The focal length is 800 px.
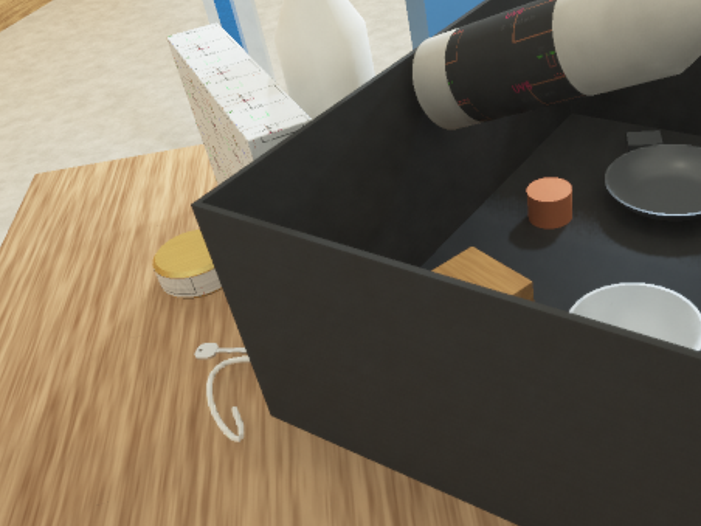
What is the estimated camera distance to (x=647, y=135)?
36.61 inches

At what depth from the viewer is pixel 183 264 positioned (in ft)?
2.856

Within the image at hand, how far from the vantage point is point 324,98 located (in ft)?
2.568

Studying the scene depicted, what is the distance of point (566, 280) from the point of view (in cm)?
77.8

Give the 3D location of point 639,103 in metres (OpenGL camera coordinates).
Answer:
(0.364, 0.203, -0.975)

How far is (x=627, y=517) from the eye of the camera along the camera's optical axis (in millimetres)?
487

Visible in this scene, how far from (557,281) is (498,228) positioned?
11.5 centimetres

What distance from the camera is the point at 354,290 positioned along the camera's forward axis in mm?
528

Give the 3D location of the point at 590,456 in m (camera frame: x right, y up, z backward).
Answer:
(0.147, -0.119, -0.475)

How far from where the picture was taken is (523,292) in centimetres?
68.2

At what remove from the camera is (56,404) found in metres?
0.788

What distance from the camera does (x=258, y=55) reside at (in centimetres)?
269.5

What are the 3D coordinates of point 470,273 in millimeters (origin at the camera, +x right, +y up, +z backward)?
(107, -10, -709)
